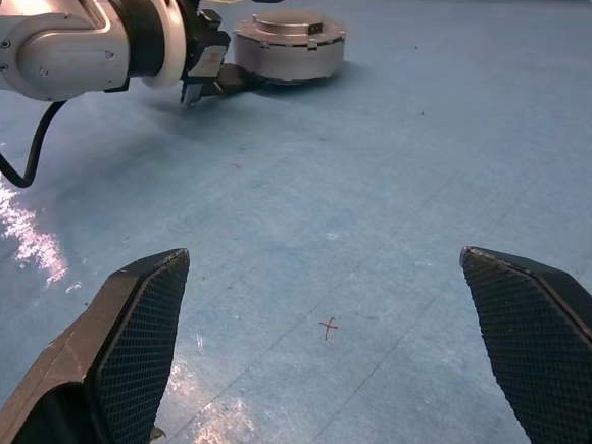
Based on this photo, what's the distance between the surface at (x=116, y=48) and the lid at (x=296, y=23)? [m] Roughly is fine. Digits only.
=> 0.15
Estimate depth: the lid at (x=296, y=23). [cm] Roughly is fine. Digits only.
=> 32
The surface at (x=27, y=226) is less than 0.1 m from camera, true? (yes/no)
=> No.
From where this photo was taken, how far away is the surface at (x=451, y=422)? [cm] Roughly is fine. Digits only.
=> 13
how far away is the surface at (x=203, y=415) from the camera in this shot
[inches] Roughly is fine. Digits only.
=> 5
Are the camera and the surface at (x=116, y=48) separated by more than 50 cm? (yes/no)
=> No.
